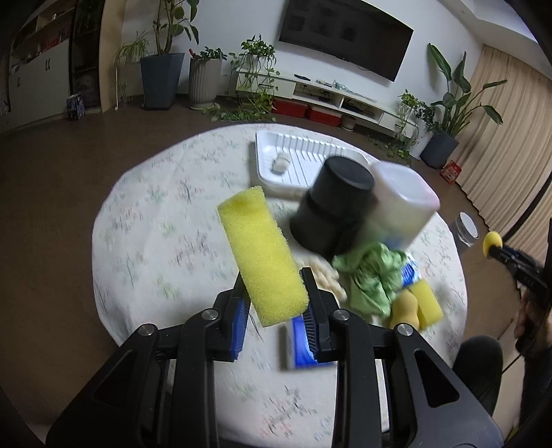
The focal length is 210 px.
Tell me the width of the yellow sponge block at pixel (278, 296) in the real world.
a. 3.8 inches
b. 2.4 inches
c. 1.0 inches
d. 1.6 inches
c
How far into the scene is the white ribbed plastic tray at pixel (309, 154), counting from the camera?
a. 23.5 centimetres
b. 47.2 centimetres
b
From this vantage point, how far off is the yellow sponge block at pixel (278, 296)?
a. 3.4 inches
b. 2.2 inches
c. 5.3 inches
a
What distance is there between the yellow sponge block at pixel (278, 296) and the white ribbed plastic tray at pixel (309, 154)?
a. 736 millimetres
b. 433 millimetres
b
